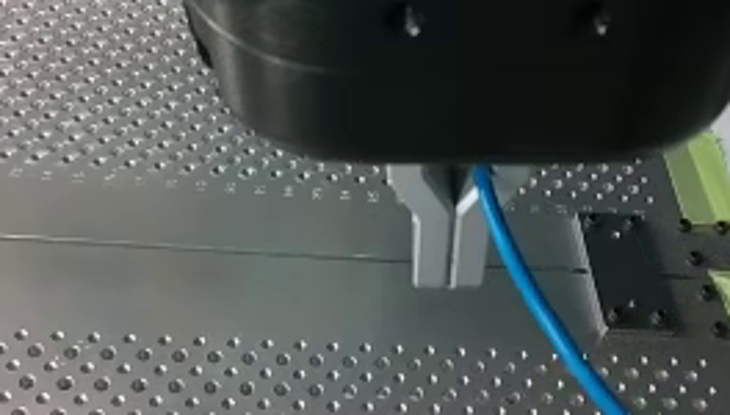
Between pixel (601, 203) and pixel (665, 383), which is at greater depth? Pixel (601, 203)
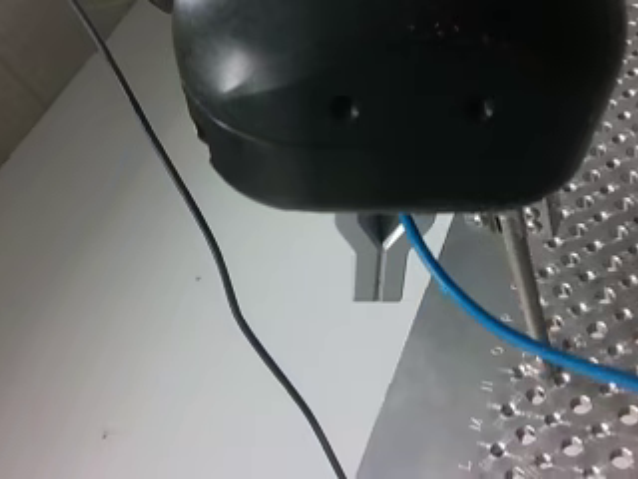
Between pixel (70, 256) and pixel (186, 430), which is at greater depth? Pixel (70, 256)
